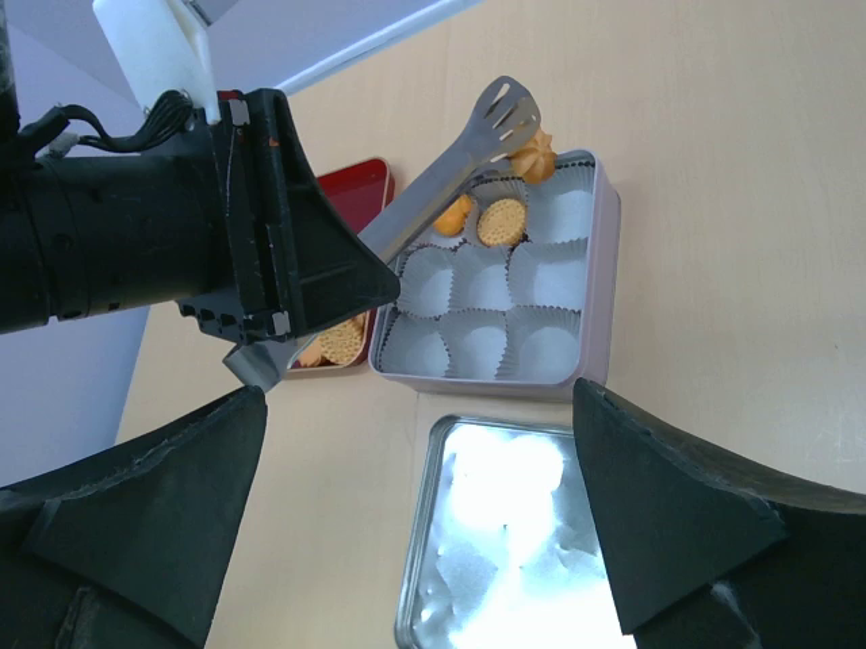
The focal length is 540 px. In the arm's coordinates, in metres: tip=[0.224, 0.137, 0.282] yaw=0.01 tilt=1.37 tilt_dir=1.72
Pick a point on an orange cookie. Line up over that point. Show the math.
Orange cookie: at (537, 149)
Spot straight below the gripper: (656, 501)
Gap right in the image ~ -0.010 m
Gap up in the image ~ 0.219 m
Image right, in the arm's axes = (cos(yaw), sin(yaw)) = (cos(0.01), sin(0.01)) = (1.000, 0.010)
Image up, in the arm's axes = (-sin(yaw), cos(yaw)) = (-0.010, 1.000)
Move = gap right * image right + gap up * image up = -0.010 * (1.000, 0.010) + 0.219 * (-0.010, 1.000) = (-0.012, 0.219) m
New position = tip + move = (0.224, 0.137) + (-0.012, 0.219) = (0.212, 0.356) m
Distance to move = sqrt((-0.012)**2 + 0.219**2) = 0.219 m
Lined up before the move (within 0.02 m)? 0.219 >= 0.02, so no
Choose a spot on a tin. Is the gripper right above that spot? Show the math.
Tin: at (487, 384)
Spot straight below the gripper: (656, 501)
Gap right in the image ~ -0.089 m
Gap up in the image ~ 0.083 m
Image right, in the arm's axes = (cos(yaw), sin(yaw)) = (cos(0.01), sin(0.01)) = (1.000, 0.010)
Image up, in the arm's axes = (-sin(yaw), cos(yaw)) = (-0.010, 1.000)
Move = gap right * image right + gap up * image up = -0.089 * (1.000, 0.010) + 0.083 * (-0.010, 1.000) = (-0.090, 0.082) m
New position = tip + move = (0.224, 0.137) + (-0.090, 0.082) = (0.134, 0.219) m
Distance to move = sqrt((-0.090)**2 + 0.082**2) = 0.122 m
Lined up (within 0.02 m)? 0.122 >= 0.02, so no
